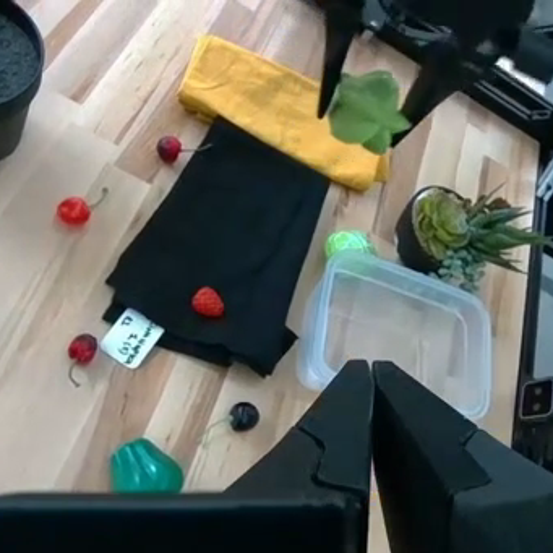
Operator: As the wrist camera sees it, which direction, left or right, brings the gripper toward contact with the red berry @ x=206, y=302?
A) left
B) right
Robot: A
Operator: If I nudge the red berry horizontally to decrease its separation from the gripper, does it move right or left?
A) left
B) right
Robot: B
